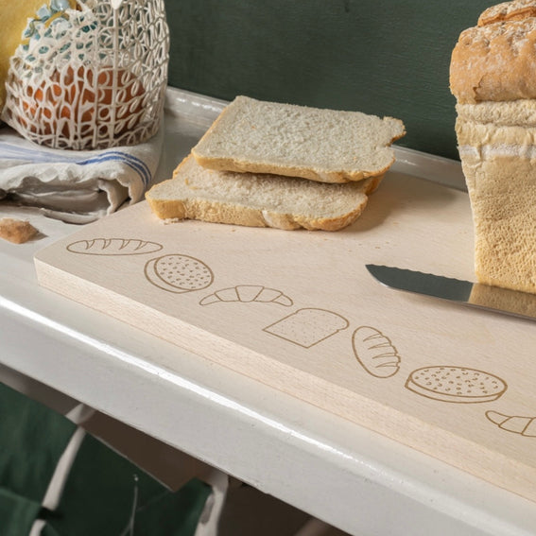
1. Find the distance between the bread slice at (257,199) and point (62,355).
About 14.3 cm.
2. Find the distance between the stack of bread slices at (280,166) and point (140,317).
About 13.1 cm.
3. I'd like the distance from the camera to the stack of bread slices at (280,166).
About 68.0 cm.
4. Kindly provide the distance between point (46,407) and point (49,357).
About 3.8 cm.
